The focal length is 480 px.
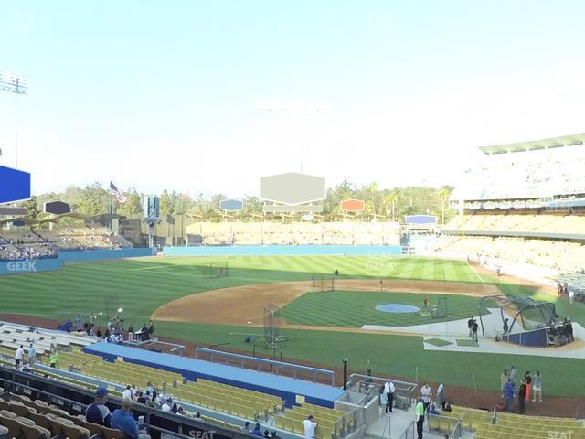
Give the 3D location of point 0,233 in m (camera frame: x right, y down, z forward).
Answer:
(-38.68, 1.88, 62.94)

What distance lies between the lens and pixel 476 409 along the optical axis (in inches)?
573

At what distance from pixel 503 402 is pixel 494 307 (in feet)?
45.6

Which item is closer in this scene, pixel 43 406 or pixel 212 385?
pixel 43 406

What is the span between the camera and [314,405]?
12312mm

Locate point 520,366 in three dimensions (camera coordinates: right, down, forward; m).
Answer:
(9.50, 6.11, 19.80)

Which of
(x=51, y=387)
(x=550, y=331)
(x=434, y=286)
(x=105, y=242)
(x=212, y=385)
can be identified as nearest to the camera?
(x=51, y=387)

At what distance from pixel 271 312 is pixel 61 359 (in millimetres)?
9695

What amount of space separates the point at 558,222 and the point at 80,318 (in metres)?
57.9

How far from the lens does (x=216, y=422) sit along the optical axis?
35.8ft

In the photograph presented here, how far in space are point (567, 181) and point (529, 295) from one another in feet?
123

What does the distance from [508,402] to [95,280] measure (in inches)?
1532

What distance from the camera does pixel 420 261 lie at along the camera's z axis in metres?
65.8

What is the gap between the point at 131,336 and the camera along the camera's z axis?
22.4m

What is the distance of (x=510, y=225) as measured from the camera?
70438 mm

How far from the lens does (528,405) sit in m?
16.0

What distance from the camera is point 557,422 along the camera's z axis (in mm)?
12328

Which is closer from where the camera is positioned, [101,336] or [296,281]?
[101,336]

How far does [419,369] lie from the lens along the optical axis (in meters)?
19.5

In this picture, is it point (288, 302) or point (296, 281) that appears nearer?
point (288, 302)

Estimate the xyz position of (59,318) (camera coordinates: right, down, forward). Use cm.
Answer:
(-1400, 597, 2859)

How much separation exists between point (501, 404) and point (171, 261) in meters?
55.5

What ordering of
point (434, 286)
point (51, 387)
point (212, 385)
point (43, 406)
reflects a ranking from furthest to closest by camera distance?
point (434, 286) → point (212, 385) → point (51, 387) → point (43, 406)
